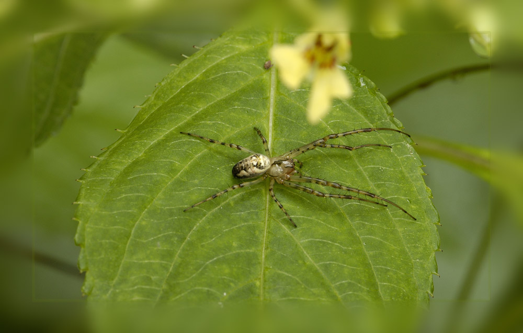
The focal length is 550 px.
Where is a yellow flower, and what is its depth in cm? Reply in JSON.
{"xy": [315, 68], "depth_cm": 5.1}
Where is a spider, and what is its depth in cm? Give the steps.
Position in the image: (288, 169)
Opposite edges: (182, 133), (408, 135)
Size in pixels = √((408 − 182)² + (135 − 133)²) = 226 px
True size ≈ 2.8 cm
Distance = focal length × true size / size in pixels = 550 × 2.8 / 226 = 6.8 cm
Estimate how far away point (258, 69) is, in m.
0.065
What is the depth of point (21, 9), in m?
0.057
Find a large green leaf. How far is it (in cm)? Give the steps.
Position in the image: (248, 217)
Opposite edges: (81, 181), (434, 209)
Size in pixels = √((434 − 81)² + (209 − 181)²) = 354 px
True size ≈ 4.0 cm
Distance = focal length × true size / size in pixels = 550 × 4.0 / 354 = 6.2 cm
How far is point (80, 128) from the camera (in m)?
0.086
